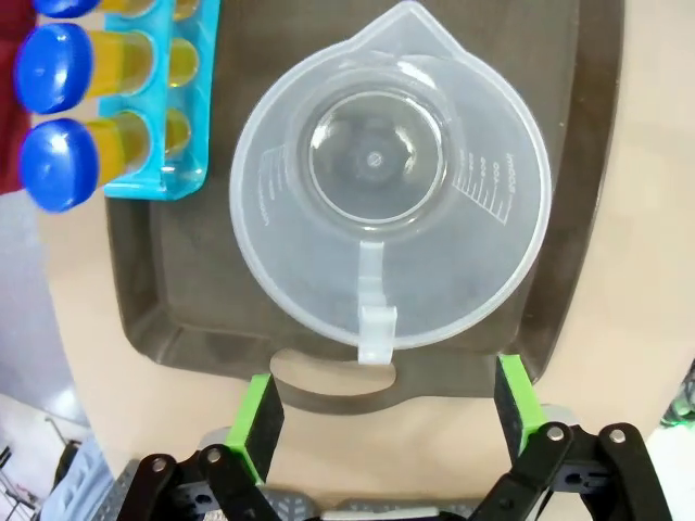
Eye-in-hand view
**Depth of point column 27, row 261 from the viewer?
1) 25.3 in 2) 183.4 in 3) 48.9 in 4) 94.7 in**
3

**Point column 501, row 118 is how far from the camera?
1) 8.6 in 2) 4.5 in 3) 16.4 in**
2

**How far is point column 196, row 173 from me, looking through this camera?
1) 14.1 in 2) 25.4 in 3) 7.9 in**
3

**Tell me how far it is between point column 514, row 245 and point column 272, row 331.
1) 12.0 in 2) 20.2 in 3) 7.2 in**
3

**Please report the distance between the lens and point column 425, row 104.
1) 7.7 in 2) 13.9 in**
1

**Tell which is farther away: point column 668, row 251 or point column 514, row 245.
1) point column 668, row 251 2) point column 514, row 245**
1

